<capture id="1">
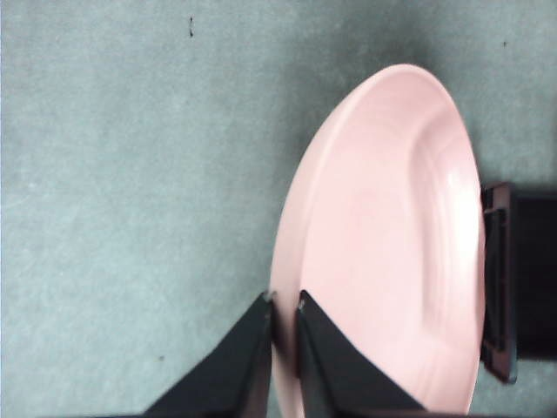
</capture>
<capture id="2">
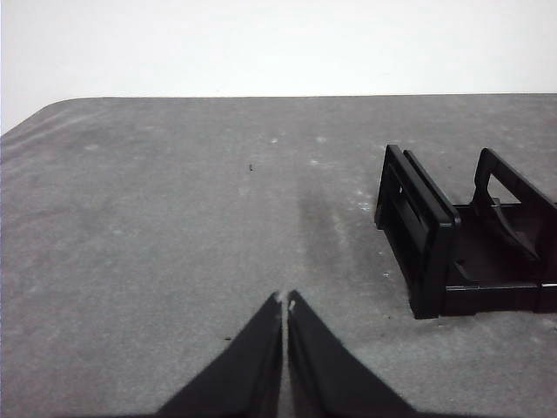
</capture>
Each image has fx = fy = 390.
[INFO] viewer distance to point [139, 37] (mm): 648
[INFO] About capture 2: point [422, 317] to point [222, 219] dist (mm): 196
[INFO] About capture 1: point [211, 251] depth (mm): 294
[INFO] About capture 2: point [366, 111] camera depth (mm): 637
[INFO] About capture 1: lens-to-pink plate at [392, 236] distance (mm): 227
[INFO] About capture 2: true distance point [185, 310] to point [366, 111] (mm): 472
